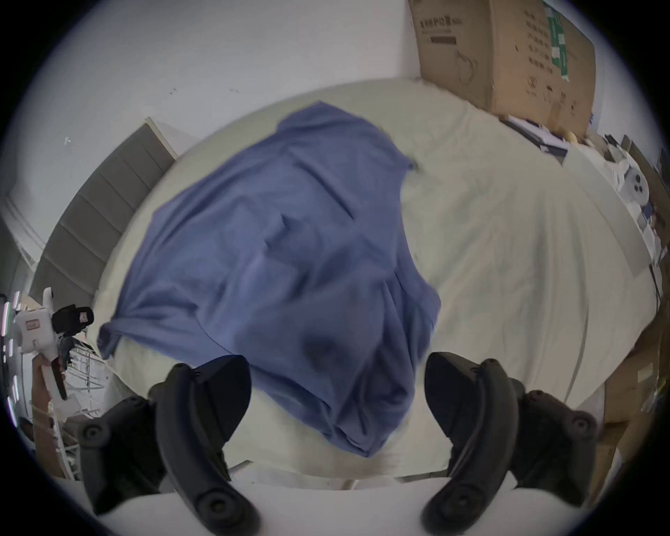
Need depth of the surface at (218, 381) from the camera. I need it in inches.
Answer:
2.8 inches
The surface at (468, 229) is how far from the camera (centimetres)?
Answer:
17.2 centimetres
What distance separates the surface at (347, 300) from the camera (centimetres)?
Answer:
18.6 centimetres
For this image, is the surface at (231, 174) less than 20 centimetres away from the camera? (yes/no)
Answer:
no
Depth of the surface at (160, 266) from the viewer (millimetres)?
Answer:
283 millimetres
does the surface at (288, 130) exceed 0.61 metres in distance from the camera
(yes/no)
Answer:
no
